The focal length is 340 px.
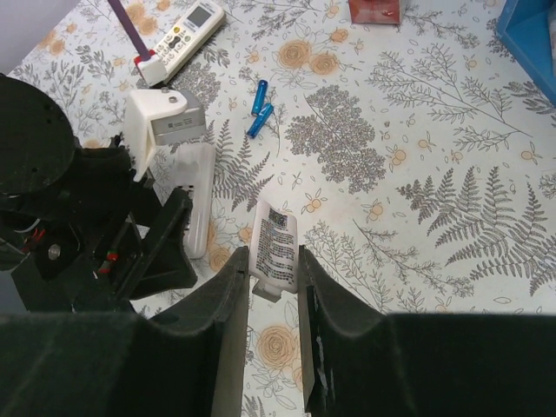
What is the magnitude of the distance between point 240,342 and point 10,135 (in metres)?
0.152

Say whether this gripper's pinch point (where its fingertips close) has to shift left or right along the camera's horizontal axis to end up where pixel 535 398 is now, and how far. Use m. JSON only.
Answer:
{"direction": "right", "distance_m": 0.024}

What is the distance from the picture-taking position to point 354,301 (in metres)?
0.088

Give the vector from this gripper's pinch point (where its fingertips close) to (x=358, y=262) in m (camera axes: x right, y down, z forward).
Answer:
(0.078, 0.029, 0.176)

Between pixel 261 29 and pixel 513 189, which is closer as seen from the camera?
pixel 513 189

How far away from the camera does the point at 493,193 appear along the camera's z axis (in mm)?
304

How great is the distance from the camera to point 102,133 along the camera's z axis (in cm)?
46.5

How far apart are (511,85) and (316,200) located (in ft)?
0.705

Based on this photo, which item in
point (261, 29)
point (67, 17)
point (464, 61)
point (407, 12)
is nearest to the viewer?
point (464, 61)

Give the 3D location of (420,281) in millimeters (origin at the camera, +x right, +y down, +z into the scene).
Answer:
(127, 62, 305)

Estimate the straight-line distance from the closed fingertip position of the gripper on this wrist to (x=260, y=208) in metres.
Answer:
0.033

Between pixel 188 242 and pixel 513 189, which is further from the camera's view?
pixel 188 242

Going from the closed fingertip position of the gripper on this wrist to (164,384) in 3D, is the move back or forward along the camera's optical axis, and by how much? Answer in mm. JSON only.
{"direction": "back", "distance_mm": 102}

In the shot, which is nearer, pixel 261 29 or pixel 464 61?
pixel 464 61

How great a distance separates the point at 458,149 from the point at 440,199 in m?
0.052

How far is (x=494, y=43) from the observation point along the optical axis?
33.6 cm

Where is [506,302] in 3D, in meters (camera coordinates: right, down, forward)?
(0.190, 0.075, 0.282)

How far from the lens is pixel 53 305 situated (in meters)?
0.421

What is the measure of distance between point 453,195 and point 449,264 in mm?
65

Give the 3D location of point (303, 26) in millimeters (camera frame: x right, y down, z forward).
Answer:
(30, -224, 409)

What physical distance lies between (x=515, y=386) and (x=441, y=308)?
29.9 centimetres

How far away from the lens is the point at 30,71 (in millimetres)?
546

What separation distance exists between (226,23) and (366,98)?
223mm

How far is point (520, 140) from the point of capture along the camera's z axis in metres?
0.308

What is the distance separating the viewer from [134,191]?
10.15 inches

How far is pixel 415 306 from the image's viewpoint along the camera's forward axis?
0.989 ft

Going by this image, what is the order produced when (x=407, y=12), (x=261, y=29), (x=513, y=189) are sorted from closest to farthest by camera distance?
(x=513, y=189), (x=407, y=12), (x=261, y=29)
